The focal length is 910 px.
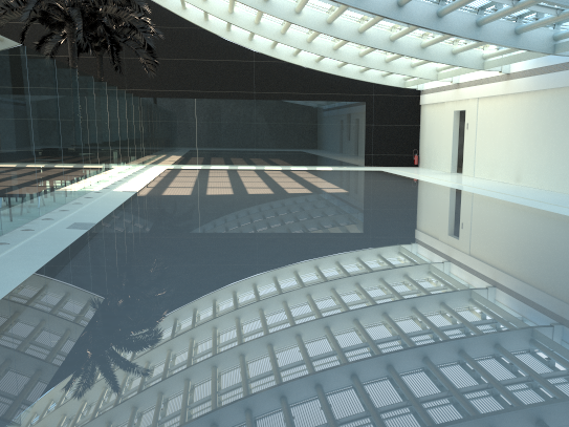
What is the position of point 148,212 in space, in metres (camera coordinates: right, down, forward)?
(-2.52, 0.02, 17.62)

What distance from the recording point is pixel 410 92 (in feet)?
136

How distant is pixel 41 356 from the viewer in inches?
246

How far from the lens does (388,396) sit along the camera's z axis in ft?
17.2

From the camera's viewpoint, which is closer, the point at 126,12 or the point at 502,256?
the point at 502,256

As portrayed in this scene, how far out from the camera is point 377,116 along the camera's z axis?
136 feet

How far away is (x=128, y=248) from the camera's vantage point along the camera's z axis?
40.1ft

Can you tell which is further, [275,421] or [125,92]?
[125,92]

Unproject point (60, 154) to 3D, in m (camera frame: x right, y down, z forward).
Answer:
(-4.25, -1.04, 18.46)

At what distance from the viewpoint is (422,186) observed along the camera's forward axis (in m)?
27.5

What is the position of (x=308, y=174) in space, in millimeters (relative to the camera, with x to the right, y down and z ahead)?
(889, -1336, 34087)

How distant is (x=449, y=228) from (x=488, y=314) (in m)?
7.49

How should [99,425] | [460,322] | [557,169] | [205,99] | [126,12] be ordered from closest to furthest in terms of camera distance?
[99,425], [460,322], [557,169], [126,12], [205,99]

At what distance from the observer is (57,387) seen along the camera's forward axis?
214 inches

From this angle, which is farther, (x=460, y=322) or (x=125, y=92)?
(x=125, y=92)

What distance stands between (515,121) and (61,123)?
14852mm

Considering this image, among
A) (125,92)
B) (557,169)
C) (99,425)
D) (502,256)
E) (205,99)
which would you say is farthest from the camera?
(205,99)

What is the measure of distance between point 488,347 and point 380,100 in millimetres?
35592

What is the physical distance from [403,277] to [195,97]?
32.0 m

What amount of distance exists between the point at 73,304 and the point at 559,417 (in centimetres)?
474

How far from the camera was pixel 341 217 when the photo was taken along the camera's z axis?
55.5 ft

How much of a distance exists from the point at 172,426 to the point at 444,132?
33399 mm

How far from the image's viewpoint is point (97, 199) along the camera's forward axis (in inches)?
799
